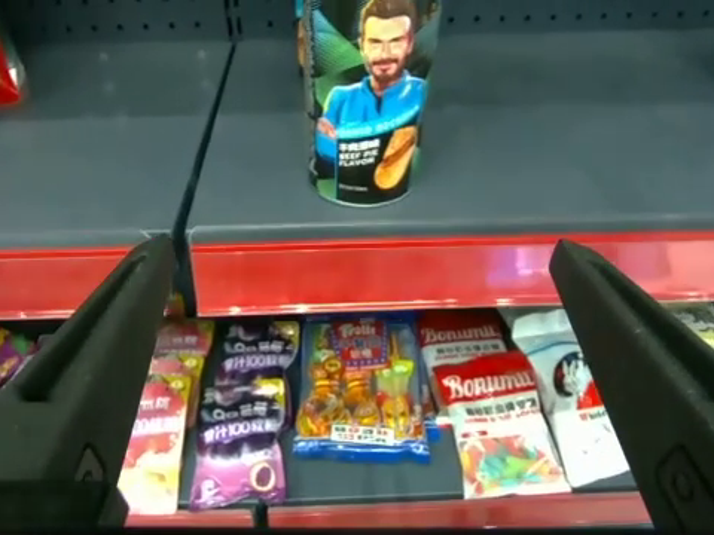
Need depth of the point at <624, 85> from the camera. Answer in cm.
The depth is 39.8cm.
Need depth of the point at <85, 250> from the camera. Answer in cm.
The depth is 24.9cm.
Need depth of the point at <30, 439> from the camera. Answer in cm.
The depth is 6.7cm.
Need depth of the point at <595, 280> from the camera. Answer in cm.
The depth is 11.1cm.
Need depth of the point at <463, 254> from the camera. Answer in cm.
The depth is 25.5cm.
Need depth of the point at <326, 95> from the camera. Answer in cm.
The depth is 23.6cm.
